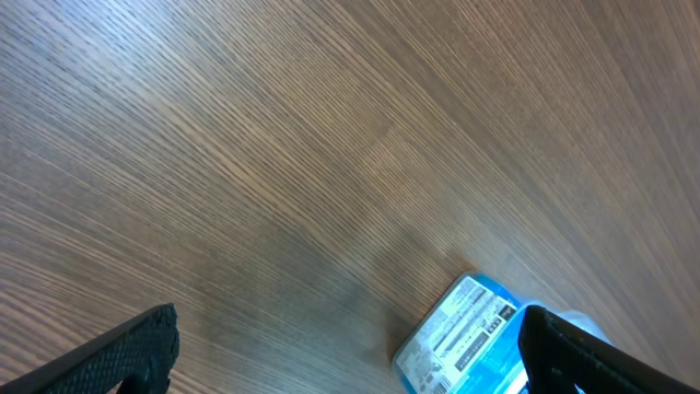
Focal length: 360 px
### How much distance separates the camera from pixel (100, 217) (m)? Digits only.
0.198

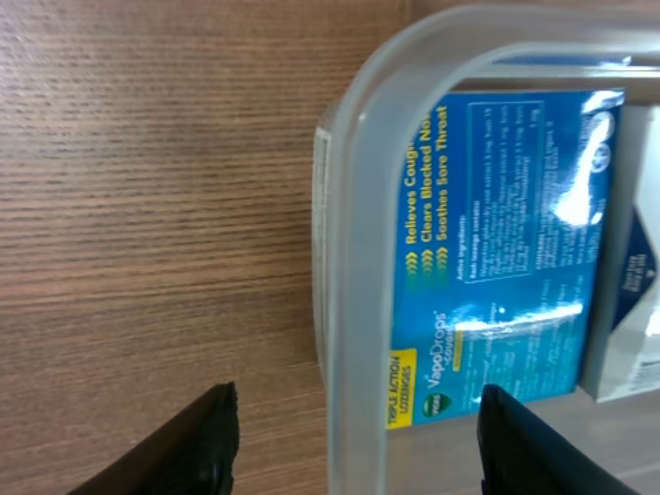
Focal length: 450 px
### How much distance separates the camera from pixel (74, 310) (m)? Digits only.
0.156

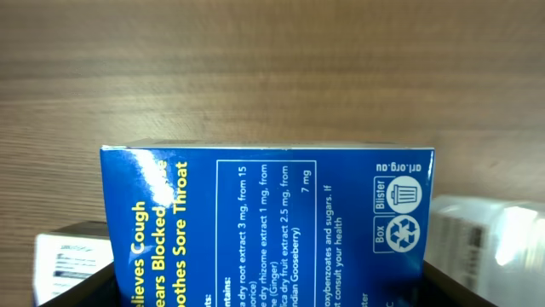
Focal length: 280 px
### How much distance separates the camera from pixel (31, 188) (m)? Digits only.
0.195

